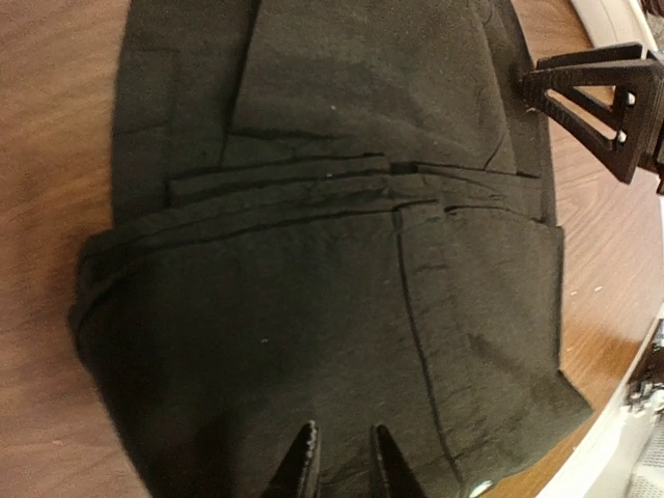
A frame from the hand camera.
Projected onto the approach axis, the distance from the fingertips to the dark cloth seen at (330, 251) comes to 65 millimeters.
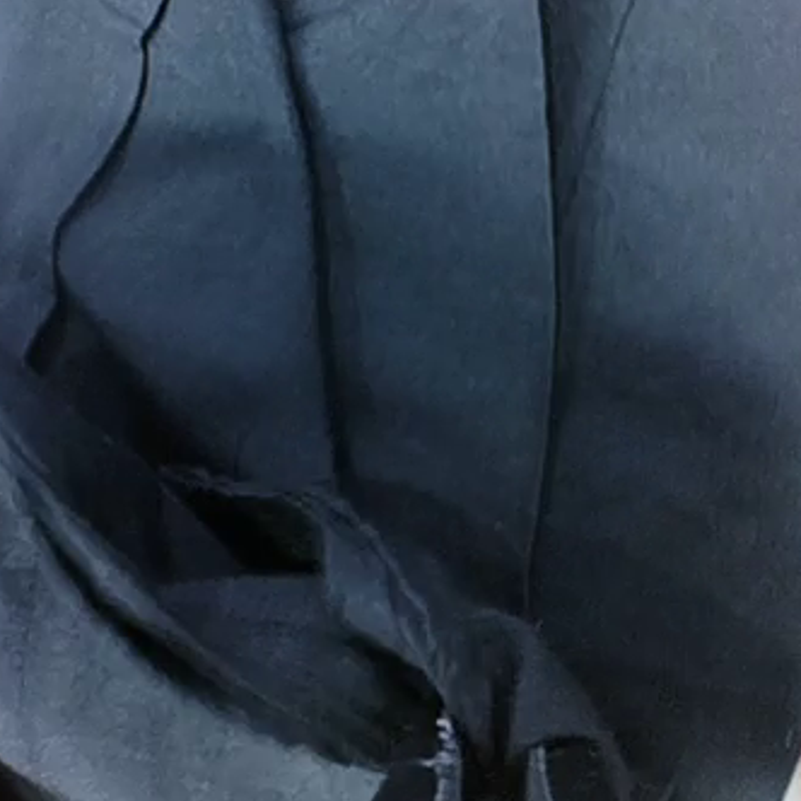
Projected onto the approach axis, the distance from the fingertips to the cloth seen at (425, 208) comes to 75 millimeters.
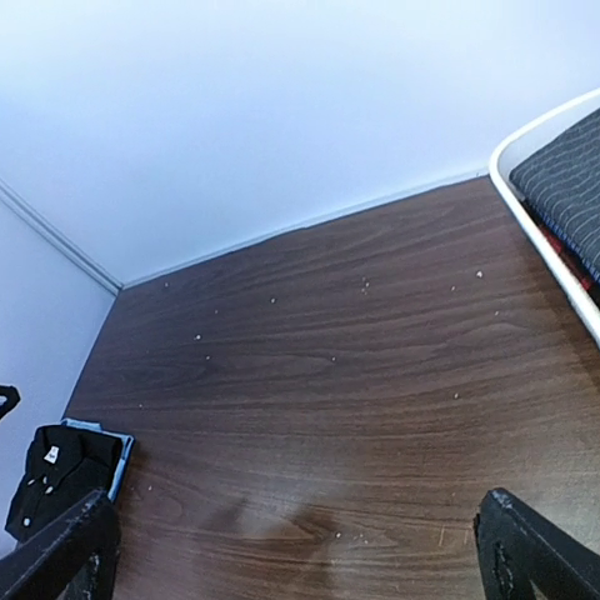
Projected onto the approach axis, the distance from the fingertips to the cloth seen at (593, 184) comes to 262 millimeters.
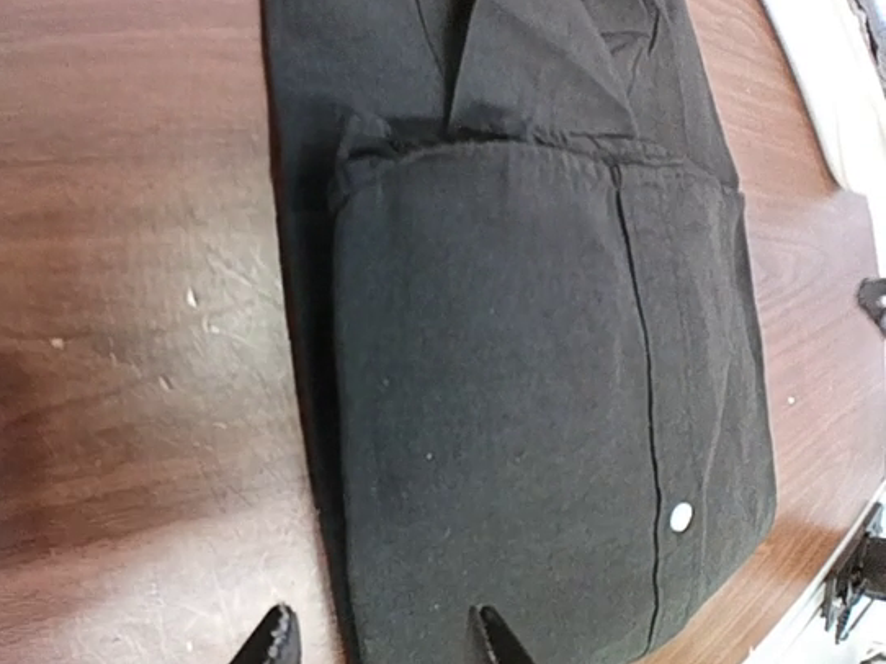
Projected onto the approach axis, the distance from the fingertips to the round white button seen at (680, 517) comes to 86 millimeters.
